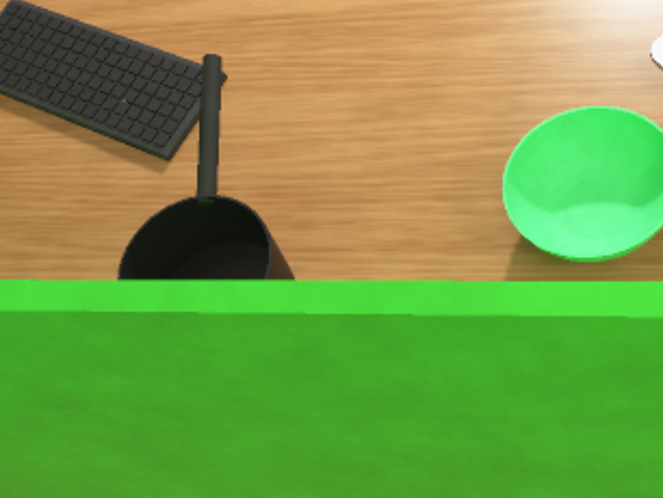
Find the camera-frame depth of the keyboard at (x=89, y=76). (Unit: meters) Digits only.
1.63
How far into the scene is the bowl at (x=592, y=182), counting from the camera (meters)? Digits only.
1.37
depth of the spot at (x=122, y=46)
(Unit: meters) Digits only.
1.64
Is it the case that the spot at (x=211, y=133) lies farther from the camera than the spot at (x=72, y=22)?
no
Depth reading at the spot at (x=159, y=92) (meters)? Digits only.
1.58
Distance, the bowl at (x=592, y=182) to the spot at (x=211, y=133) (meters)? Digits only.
0.41
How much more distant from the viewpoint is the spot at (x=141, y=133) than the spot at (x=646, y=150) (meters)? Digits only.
0.22
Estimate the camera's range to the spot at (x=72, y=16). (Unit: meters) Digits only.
1.71
